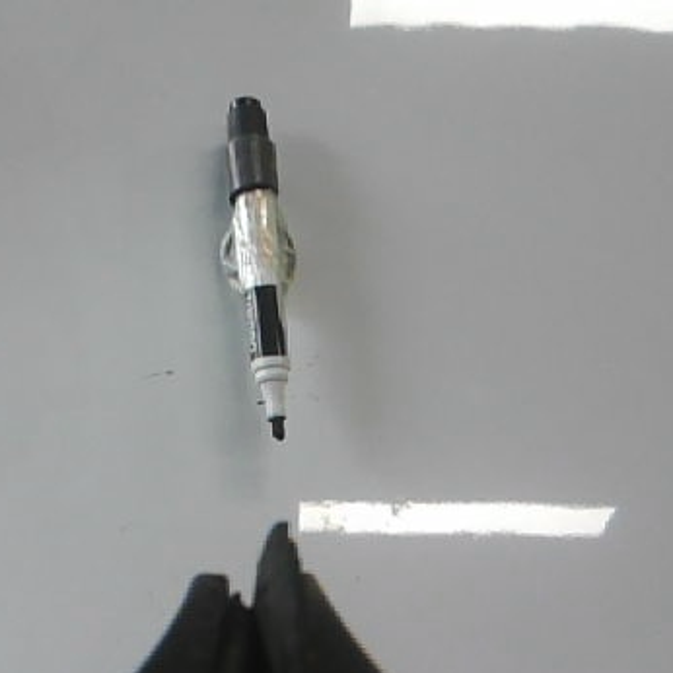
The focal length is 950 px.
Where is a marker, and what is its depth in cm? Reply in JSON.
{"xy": [259, 251], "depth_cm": 35.9}
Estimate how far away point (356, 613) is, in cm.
36.5
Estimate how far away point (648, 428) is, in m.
0.381
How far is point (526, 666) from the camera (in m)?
0.362
